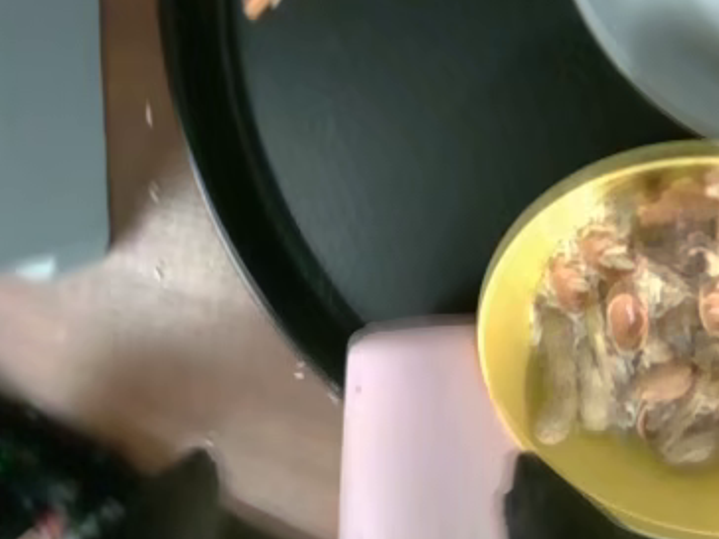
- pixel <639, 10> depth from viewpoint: 18 cm
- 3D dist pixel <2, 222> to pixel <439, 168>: 19 cm
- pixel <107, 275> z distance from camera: 35 cm
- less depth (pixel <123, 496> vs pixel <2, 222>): pixel <2, 222>
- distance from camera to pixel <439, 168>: 24 cm
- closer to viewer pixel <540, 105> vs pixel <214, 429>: pixel <540, 105>
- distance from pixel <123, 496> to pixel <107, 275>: 15 cm
